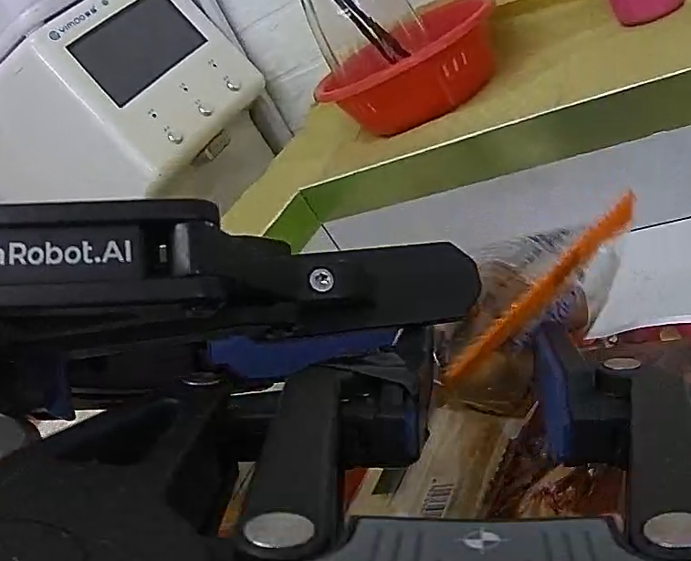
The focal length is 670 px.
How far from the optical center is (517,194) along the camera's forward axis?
29.3cm

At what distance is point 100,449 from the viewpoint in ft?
0.258

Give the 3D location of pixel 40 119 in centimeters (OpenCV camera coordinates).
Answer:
(-35.7, -16.7, 71.3)

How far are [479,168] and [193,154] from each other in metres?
0.490

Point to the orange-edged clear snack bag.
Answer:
[555,276]

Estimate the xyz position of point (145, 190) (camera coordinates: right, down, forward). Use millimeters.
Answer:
(-214, -89, 700)

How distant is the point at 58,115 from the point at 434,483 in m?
0.647

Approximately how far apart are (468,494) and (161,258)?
11.0 cm

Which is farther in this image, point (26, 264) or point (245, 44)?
point (245, 44)

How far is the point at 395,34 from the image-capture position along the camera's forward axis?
1.866 ft

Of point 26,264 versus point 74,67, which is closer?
point 26,264

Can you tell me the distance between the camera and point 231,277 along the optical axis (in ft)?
0.387

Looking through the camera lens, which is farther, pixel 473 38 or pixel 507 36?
pixel 507 36

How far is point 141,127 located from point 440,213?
466 millimetres

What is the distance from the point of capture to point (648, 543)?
0.177 feet

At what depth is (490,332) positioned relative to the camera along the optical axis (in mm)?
143

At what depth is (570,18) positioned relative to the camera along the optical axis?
0.556 metres

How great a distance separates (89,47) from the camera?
67.4cm
